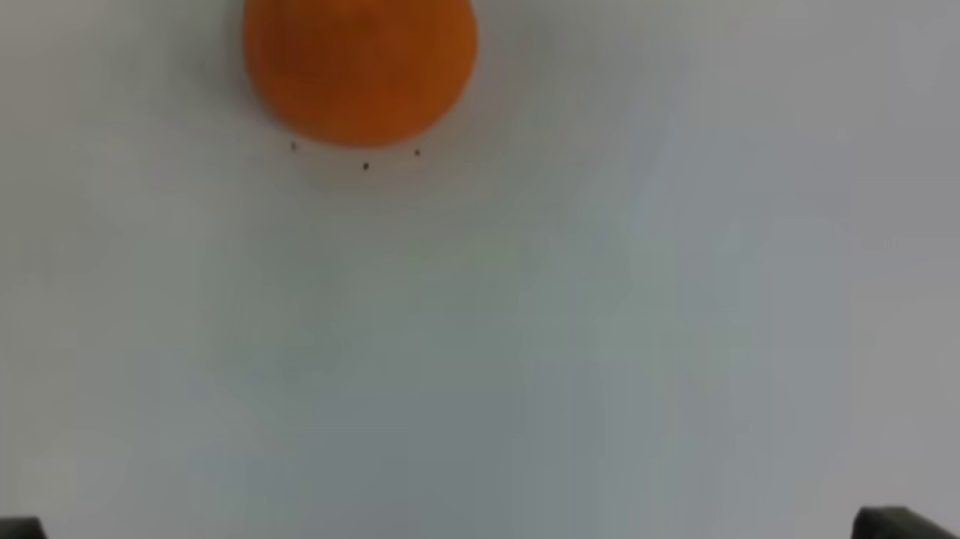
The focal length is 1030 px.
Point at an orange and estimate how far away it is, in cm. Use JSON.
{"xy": [359, 28], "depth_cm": 34.7}
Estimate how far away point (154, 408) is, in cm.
37.3
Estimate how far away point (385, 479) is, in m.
0.363
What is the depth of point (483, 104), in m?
0.414
